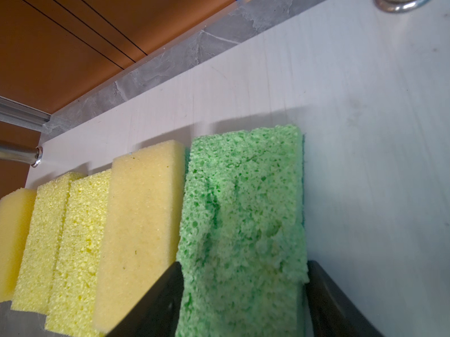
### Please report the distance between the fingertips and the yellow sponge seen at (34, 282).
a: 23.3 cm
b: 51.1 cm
a

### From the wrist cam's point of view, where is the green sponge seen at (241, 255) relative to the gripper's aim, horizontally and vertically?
0.0 cm right, 0.5 cm up.

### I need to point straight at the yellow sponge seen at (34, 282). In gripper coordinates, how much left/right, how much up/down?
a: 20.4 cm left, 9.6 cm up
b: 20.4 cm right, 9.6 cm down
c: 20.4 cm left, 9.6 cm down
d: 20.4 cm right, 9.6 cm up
c

